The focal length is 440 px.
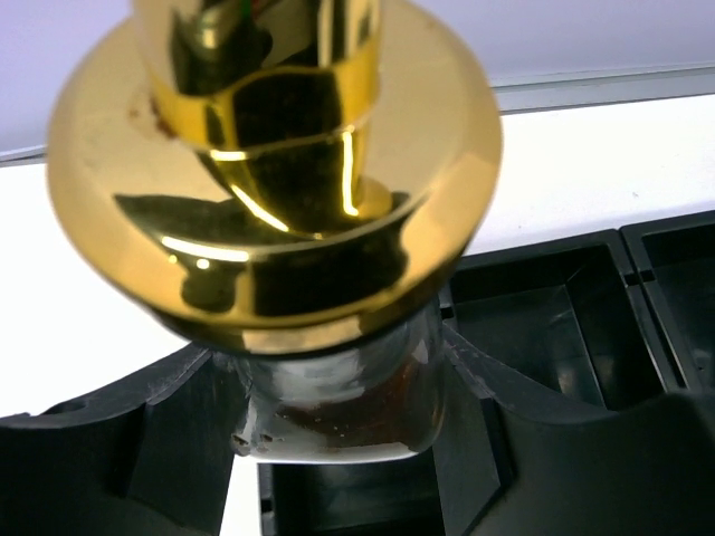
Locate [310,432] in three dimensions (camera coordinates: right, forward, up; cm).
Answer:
(-1.1, 11.0, -4.0)

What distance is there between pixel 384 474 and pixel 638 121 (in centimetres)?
36.8

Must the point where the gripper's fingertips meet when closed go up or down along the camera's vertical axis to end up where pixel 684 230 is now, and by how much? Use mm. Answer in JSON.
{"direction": "up", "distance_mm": 44}

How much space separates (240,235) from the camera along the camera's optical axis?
0.061 m

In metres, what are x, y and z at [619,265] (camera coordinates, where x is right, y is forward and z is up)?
(0.161, 0.262, 0.006)

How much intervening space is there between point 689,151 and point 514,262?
22.3 centimetres

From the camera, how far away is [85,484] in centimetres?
5.9

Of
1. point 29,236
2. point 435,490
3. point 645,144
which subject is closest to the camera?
point 435,490

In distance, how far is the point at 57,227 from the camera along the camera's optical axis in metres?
0.420

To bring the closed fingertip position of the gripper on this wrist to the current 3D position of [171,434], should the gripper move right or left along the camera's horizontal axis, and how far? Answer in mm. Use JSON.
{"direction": "left", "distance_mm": 30}

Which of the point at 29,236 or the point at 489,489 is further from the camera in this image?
the point at 29,236

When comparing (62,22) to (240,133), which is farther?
(62,22)

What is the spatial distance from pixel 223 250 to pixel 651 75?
492mm

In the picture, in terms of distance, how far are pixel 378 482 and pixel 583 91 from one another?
390 millimetres

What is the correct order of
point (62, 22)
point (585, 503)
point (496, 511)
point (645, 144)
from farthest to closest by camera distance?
1. point (645, 144)
2. point (62, 22)
3. point (496, 511)
4. point (585, 503)

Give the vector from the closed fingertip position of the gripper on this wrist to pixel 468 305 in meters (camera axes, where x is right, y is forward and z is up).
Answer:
(0.096, 0.195, -0.007)

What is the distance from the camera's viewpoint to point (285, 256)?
0.062m

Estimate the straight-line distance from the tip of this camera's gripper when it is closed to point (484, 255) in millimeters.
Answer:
159

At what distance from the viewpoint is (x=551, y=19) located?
1.167ft

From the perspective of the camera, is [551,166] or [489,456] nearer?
[489,456]

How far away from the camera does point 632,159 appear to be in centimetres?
37.1

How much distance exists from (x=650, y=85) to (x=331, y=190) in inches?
18.39

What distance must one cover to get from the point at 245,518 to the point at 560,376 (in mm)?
251

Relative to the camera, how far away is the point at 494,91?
1.368ft

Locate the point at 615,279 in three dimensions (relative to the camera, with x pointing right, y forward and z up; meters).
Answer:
(0.160, 0.266, -0.003)

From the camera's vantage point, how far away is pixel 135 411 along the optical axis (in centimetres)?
7.1

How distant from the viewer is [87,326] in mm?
379
